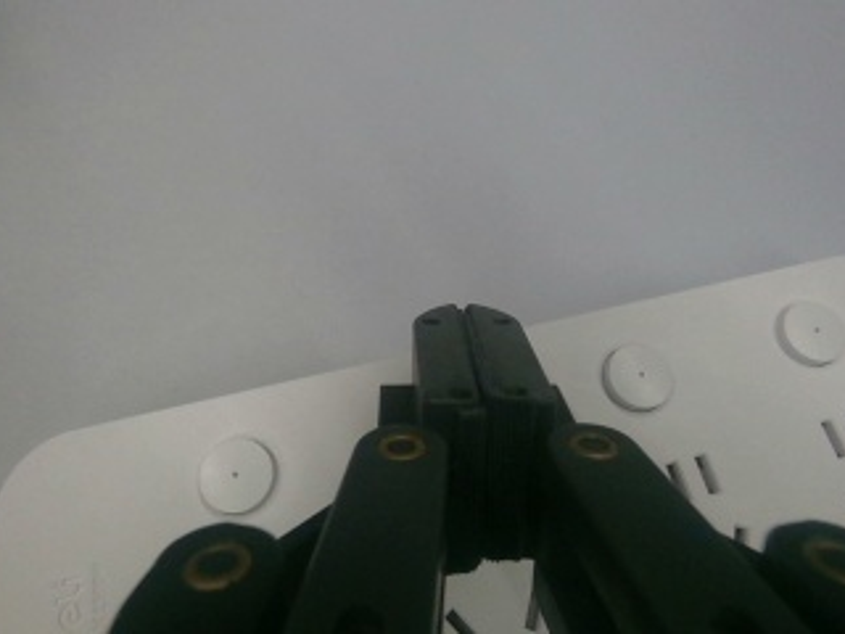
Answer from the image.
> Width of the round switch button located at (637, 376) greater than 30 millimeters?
No.
